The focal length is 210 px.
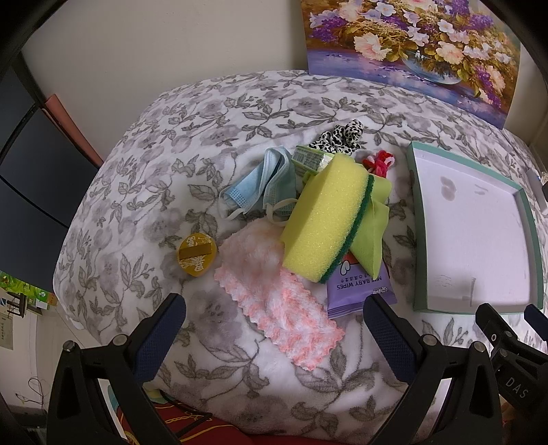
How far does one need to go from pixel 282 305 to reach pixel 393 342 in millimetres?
119

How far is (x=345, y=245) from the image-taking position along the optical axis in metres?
0.115

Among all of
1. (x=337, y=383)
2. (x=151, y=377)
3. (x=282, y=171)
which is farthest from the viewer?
(x=282, y=171)

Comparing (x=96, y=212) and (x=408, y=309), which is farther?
(x=96, y=212)

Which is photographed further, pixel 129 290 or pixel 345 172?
pixel 129 290

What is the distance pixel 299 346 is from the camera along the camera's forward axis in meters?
0.186

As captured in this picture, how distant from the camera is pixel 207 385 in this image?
0.183 m

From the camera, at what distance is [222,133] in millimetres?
344

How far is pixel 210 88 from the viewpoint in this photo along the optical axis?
45.1 cm

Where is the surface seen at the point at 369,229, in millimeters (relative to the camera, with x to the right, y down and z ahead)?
(84, -5, 169)

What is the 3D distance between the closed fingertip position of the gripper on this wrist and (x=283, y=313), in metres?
0.061

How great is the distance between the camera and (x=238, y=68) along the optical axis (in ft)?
1.534

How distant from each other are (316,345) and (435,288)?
0.150 metres

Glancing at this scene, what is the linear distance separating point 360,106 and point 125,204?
0.482 metres

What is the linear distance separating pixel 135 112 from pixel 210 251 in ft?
2.905

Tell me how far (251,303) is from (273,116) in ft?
1.035

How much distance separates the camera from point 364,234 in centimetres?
16.8

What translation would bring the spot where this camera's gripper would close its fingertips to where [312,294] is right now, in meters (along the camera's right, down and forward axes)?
(0.042, 0.027, 0.080)

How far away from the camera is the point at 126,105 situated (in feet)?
2.050

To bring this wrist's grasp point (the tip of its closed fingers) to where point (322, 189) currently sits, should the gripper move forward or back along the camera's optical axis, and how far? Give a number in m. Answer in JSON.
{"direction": "back", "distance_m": 0.018}

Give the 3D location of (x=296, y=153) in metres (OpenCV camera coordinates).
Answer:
(0.024, -0.083, 0.203)

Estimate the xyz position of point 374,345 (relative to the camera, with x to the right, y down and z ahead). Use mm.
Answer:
(104, 112, 175)

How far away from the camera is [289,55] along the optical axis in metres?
0.414

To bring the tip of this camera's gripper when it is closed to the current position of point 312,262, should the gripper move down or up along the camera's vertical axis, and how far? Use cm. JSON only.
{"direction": "up", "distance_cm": 1.9}

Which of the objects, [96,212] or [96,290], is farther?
[96,212]

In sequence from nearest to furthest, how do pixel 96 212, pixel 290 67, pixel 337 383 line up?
pixel 337 383
pixel 96 212
pixel 290 67

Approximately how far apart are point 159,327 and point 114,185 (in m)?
0.435
